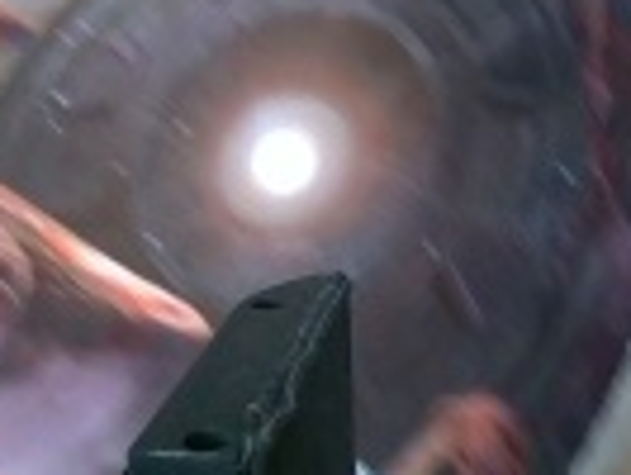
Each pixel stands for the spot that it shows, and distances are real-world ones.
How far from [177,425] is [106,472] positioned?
8.7cm

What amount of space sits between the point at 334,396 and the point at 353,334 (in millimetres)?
50

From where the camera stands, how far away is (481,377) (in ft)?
0.455

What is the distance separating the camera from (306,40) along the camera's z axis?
16.6 centimetres

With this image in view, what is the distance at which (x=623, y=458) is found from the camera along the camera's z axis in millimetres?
139

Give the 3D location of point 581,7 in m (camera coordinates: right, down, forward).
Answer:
(0.039, -0.034, 0.149)

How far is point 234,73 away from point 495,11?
0.140ft

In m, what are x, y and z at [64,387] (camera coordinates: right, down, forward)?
(-0.037, 0.023, 0.166)

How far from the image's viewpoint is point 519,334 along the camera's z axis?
0.139 meters

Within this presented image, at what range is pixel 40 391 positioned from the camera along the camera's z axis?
16.7 centimetres

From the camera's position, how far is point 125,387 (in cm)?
16.2

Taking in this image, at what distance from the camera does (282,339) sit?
3.66 inches

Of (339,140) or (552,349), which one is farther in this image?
(339,140)

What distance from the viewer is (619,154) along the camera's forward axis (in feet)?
0.462

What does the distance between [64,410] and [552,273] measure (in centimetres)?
7.8

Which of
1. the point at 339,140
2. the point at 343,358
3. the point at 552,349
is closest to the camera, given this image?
the point at 343,358

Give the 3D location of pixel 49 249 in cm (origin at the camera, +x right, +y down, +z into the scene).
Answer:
(-4.1, 0.2, 17.3)

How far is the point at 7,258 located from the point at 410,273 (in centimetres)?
6.7

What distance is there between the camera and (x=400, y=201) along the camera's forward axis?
152 millimetres

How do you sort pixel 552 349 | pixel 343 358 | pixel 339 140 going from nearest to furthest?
pixel 343 358, pixel 552 349, pixel 339 140

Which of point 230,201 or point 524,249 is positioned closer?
point 524,249
